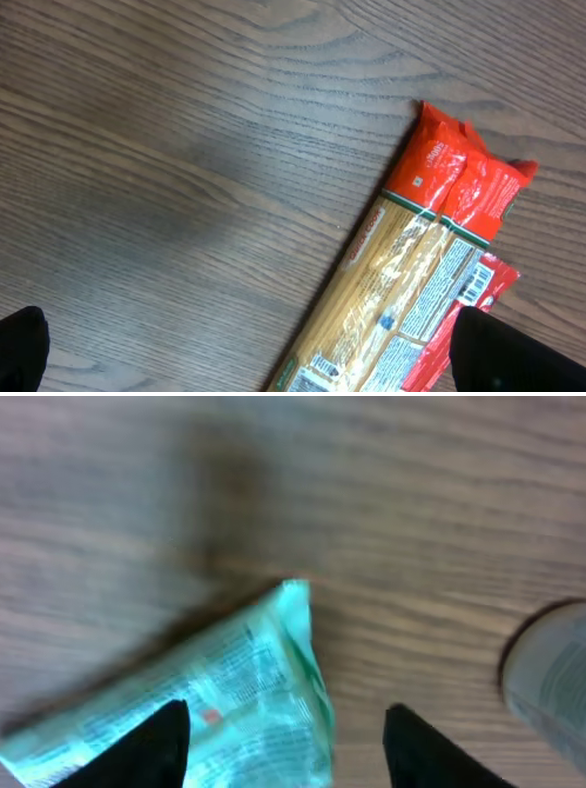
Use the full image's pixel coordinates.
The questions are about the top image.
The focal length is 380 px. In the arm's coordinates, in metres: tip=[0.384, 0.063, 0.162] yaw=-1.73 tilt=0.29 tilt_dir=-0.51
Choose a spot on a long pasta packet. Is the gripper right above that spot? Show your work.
Long pasta packet: at (417, 285)
Going straight down, the gripper lands at: (217, 195)
Error right in the picture ≈ 0.132 m
Error up in the picture ≈ -0.056 m
Picture right, in the arm's axes = (cos(yaw), sin(yaw)) = (cos(-1.73), sin(-1.73)) = (-0.159, -0.987)
Picture up, in the arm's axes = (-sin(yaw), cos(yaw)) = (0.987, -0.159)
Move = error right × picture right + error up × picture up = 0.132 × (-0.159, -0.987) + (-0.056) × (0.987, -0.159) = (-0.076, -0.121) m
New position = tip + move = (0.384, 0.063) + (-0.076, -0.121) = (0.308, -0.058) m
Distance to move = √((-0.076)² + (-0.121)²) = 0.143 m
Lined up (within 0.02 m)? 0.143 ≥ 0.02, so no
